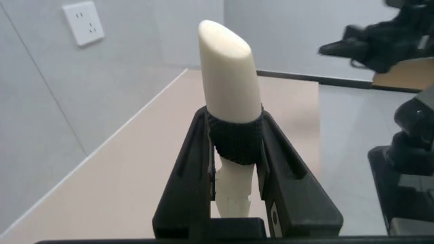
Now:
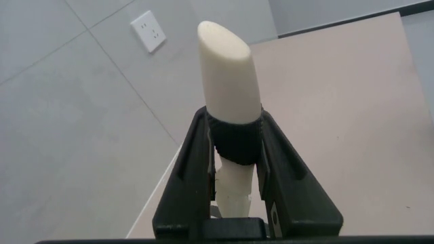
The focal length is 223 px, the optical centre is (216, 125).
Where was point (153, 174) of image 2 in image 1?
[42, 182]
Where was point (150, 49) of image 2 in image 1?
[80, 43]
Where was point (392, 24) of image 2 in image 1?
[311, 90]
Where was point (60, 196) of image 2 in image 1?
out of view
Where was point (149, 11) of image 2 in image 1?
[91, 2]
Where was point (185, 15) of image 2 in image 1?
[134, 20]
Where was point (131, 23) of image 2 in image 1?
[63, 7]
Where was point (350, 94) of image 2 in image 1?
hidden
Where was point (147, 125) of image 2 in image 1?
[51, 123]
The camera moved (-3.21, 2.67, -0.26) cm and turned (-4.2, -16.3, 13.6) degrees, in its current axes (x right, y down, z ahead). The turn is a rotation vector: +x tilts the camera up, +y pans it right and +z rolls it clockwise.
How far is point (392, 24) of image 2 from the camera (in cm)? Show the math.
Same point in image 1: (311, 90)
Lens distortion: small
With the camera's turn undone = (311, 90) rotated by (4.2, 16.3, -13.6) degrees = (385, 31)
Disparity in x = 385 - 392 = -7 px, too small to triangulate
Estimated depth: about 72.6 cm
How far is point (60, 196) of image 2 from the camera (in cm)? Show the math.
Same point in image 1: out of view, so can't triangulate
Estimated depth: about 39.7 cm
